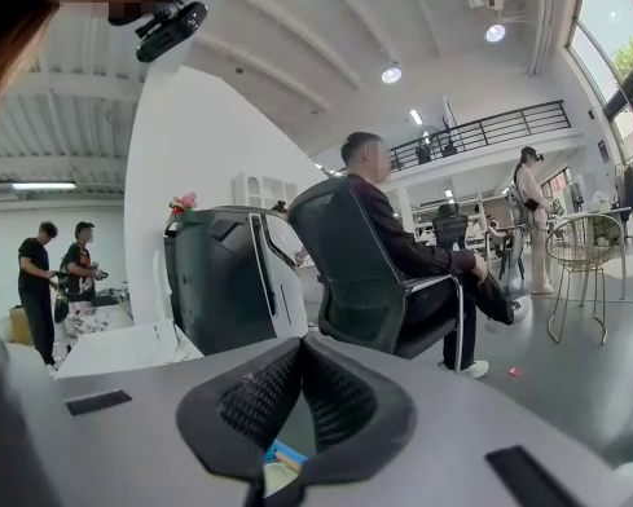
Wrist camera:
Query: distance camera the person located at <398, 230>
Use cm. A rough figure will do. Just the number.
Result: 59
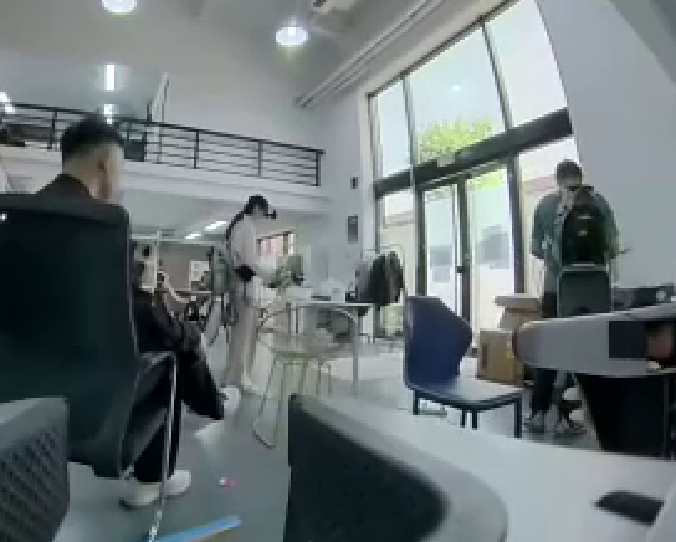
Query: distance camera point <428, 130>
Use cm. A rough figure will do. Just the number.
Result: 624
